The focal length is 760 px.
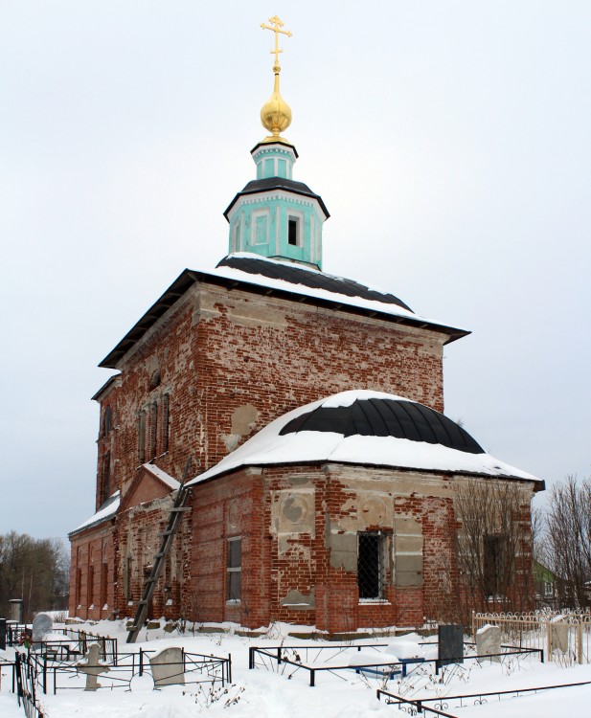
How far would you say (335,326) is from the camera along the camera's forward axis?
750 inches

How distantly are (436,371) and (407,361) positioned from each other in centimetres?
99

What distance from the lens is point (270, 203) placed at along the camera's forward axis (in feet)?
75.0

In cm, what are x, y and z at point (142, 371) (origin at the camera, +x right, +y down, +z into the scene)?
(-431, 36, 2136)

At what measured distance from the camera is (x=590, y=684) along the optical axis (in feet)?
28.9

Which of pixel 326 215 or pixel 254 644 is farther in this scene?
pixel 326 215

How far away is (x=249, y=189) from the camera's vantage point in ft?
76.0

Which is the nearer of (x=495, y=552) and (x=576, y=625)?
(x=576, y=625)

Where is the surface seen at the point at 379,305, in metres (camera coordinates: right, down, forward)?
(2.18, -1.38, 19.64)

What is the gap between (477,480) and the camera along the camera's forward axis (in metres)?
15.3

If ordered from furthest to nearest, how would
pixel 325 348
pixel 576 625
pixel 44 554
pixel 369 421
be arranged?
pixel 44 554, pixel 325 348, pixel 369 421, pixel 576 625

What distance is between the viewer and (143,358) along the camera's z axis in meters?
21.3

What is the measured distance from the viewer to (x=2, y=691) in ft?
37.5

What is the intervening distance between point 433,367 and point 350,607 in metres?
8.47

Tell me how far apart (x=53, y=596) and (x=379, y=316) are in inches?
2666

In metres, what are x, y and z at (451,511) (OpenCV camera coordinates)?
(3.10, 3.03, 15.06)

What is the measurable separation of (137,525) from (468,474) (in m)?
9.01

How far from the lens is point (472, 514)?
14.9m

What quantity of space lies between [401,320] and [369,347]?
116 centimetres

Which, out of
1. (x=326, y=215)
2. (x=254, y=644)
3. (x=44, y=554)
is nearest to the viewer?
(x=254, y=644)

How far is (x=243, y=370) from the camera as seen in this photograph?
1764 centimetres

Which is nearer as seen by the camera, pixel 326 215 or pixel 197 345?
pixel 197 345

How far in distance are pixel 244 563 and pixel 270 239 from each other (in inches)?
433
